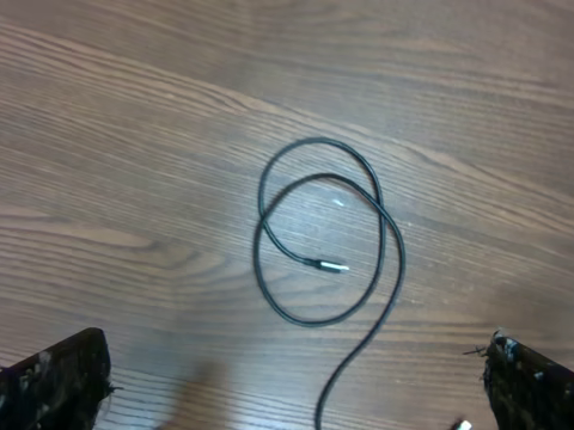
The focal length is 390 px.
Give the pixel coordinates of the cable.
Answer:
[321,142]

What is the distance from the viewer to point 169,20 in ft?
1.26

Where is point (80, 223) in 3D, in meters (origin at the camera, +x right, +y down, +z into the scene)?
(-0.190, 0.008, 0.364)

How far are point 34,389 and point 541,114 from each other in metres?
0.51

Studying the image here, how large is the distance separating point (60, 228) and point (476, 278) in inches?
16.44

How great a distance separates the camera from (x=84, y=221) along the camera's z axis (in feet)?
1.20

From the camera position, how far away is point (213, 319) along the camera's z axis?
14.71 inches

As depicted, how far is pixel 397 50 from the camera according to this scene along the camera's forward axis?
1.352 feet

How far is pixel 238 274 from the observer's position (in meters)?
0.38

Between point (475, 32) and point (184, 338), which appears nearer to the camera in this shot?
point (184, 338)

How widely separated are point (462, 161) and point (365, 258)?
0.15 m

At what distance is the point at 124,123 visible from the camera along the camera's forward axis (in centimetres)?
37.4

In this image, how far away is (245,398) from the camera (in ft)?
1.23

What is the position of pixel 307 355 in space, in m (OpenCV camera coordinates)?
(0.021, 0.139, 0.383)

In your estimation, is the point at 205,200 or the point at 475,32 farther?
the point at 475,32

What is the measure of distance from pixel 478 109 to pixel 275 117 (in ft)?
0.74

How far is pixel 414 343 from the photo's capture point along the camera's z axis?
0.40 m

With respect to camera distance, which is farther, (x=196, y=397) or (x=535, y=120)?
(x=535, y=120)
